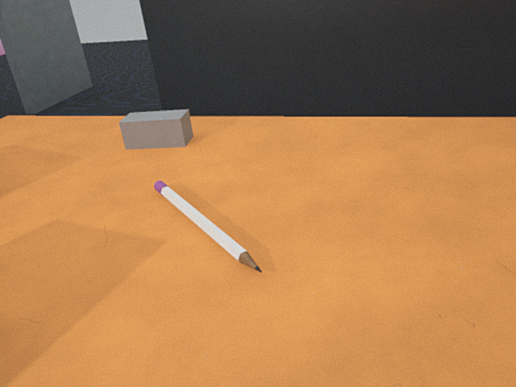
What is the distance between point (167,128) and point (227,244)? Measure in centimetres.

16.9

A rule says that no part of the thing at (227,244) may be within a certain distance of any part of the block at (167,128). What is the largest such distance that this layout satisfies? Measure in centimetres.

7.3

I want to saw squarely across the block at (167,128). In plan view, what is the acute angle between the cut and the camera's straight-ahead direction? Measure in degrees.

10

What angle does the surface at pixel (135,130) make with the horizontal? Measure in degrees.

90

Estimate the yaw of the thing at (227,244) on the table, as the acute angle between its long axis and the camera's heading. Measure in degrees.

29

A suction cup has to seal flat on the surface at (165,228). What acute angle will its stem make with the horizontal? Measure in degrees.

90

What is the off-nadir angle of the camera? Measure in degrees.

63

